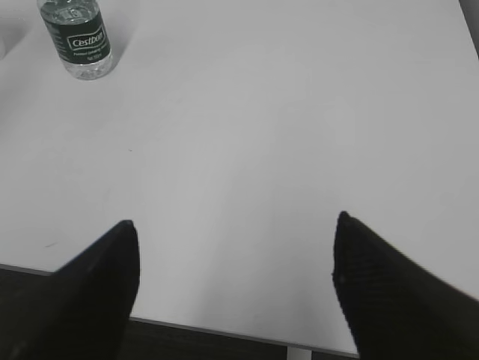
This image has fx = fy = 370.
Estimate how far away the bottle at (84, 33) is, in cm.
40.5
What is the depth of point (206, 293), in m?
0.321
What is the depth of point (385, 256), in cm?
9.3
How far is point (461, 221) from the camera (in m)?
0.374
